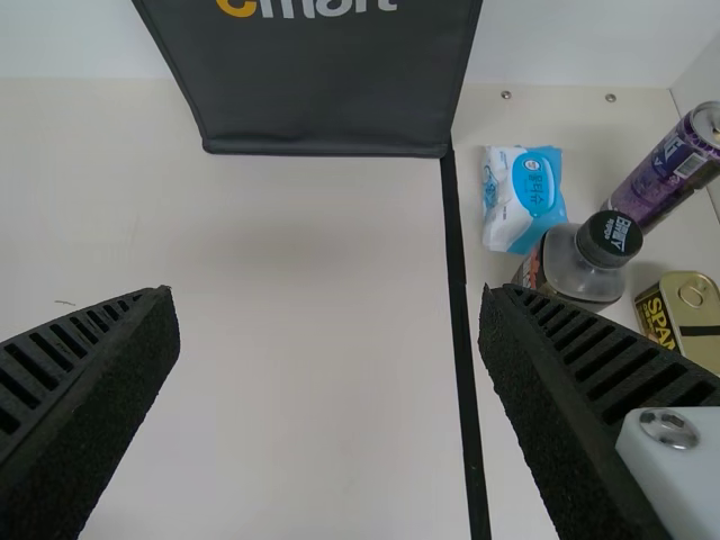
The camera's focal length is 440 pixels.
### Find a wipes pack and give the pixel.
column 525, row 196

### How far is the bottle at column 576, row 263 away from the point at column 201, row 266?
36.7 centimetres

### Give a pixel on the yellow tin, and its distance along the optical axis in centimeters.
column 681, row 315, 41.8 centimetres

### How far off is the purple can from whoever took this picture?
40.6 centimetres

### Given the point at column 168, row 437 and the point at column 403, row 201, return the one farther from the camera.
The point at column 403, row 201

